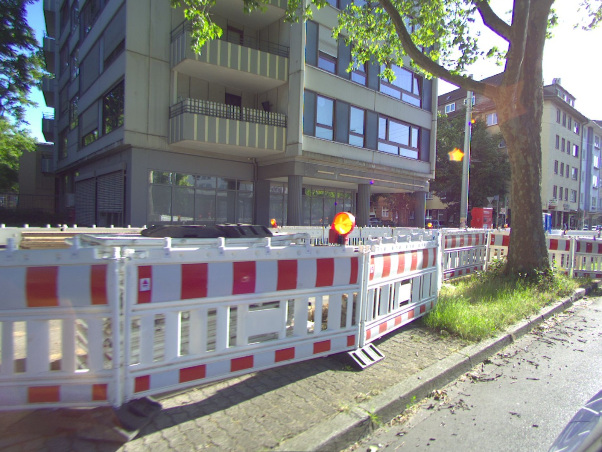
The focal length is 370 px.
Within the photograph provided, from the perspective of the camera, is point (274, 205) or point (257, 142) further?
point (274, 205)

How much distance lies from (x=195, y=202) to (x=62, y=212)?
40.5 feet

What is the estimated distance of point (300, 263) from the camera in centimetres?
1081

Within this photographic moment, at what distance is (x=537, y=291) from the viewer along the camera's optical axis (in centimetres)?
674

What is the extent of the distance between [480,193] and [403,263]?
39554 millimetres

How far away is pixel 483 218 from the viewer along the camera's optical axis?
1065 inches

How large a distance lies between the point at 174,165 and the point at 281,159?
14.2 feet

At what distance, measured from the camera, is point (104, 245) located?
9.56 feet

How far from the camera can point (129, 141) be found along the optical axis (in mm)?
13296

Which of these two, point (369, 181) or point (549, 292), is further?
point (369, 181)

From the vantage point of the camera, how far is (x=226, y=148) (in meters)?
15.2

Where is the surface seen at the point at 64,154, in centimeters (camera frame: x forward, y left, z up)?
(2423, 1554, 454)

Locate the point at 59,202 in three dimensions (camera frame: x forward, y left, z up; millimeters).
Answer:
(25702, 16821, 1547)

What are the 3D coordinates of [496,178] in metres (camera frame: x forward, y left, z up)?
(39.56, -20.51, 4.80)

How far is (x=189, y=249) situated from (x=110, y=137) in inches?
588

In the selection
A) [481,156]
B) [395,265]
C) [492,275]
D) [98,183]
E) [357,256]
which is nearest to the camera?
[357,256]

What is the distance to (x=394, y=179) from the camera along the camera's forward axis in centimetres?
1921

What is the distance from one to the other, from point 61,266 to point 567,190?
52892mm

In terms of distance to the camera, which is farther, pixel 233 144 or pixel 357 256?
pixel 233 144

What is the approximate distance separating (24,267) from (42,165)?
29.3 metres

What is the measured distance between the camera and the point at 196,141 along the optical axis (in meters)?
13.7

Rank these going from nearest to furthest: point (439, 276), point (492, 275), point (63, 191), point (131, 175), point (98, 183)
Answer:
1. point (439, 276)
2. point (492, 275)
3. point (131, 175)
4. point (98, 183)
5. point (63, 191)

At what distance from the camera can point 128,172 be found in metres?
13.7
